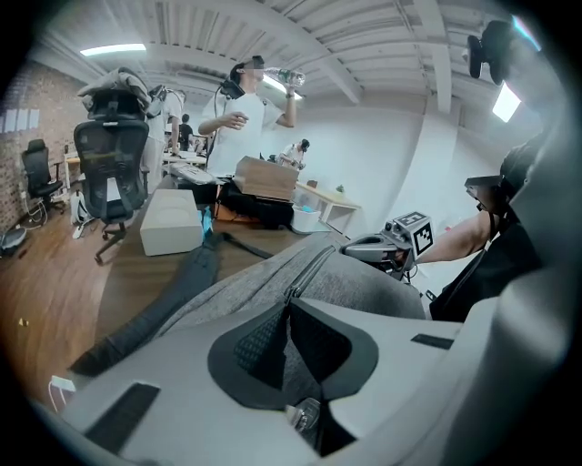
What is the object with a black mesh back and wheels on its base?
It is an office chair.
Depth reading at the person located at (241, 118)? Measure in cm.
Around 59.2 centimetres
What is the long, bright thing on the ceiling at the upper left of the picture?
A ceiling light.
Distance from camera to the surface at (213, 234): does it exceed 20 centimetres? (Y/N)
Y
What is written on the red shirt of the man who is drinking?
His shirt is white, not red.
